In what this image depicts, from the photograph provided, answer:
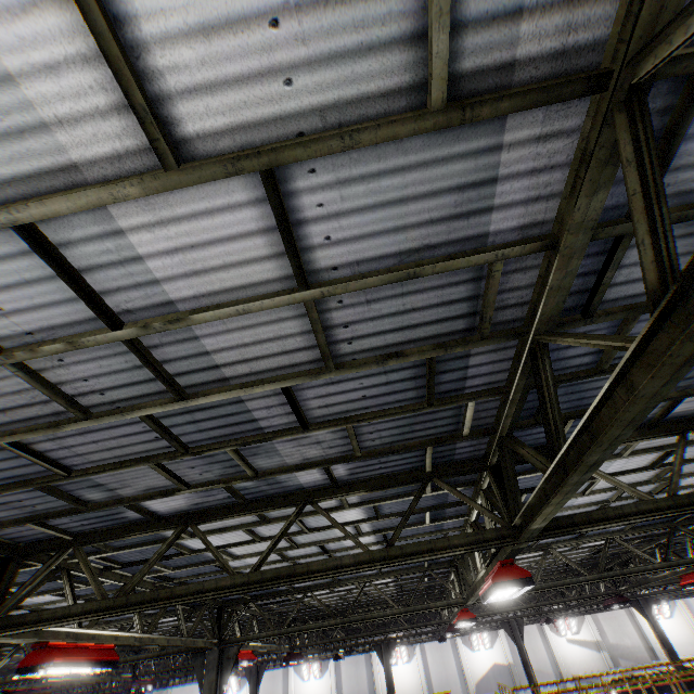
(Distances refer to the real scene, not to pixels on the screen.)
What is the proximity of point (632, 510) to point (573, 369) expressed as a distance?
235 centimetres

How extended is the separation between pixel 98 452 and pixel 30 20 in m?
3.82

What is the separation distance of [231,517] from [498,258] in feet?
17.2

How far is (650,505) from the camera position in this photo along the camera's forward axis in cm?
452

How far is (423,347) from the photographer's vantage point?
322 cm

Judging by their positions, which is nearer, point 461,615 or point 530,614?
point 461,615

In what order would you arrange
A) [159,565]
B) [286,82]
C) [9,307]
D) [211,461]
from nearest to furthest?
[286,82] → [9,307] → [211,461] → [159,565]

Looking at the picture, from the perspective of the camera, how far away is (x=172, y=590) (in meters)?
4.77

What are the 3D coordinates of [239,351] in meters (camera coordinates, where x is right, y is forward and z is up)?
(-0.93, 2.99, -0.04)

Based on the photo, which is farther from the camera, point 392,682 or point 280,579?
point 392,682

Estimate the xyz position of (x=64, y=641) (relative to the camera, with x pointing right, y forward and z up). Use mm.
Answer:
(-4802, 5898, -5004)

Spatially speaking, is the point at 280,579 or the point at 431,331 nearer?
the point at 431,331

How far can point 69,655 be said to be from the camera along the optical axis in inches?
228

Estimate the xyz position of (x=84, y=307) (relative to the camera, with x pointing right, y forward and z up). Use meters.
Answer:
(-1.87, 2.47, 0.28)

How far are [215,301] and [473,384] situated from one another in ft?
9.07

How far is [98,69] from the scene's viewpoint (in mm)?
1563

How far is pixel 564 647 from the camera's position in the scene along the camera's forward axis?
30.8m

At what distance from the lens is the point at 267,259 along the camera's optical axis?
2.37 metres

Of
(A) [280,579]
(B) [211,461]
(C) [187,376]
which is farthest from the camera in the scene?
(A) [280,579]

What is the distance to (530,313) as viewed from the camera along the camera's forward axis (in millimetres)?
3061

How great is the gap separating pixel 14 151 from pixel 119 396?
211cm

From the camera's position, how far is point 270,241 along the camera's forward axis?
7.46 feet

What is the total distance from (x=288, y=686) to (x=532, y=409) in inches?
1644
